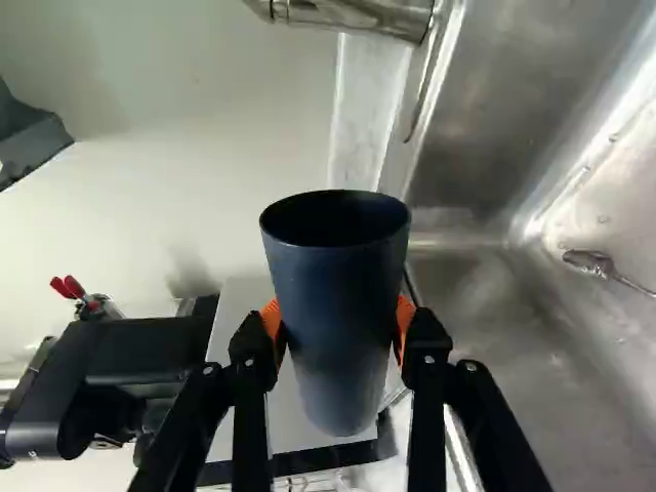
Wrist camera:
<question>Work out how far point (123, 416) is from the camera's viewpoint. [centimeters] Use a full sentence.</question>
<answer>The range from the camera to point (123, 416) is 50.5cm.</answer>
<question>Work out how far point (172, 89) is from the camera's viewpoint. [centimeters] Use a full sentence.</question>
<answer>The range from the camera to point (172, 89) is 36.3cm.</answer>
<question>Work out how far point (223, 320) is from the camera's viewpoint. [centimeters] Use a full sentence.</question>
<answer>The range from the camera to point (223, 320) is 50.0cm.</answer>
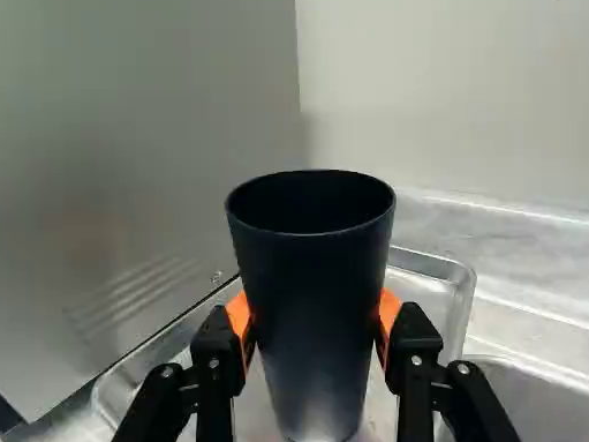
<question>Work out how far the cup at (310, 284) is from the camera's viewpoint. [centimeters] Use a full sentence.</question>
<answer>The range from the camera to the cup at (310, 284) is 10.0cm.</answer>
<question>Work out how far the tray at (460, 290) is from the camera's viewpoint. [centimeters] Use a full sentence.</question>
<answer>The range from the camera to the tray at (460, 290) is 29.0cm.</answer>
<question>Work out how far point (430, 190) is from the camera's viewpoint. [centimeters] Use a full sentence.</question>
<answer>The range from the camera to point (430, 190) is 35.7cm.</answer>
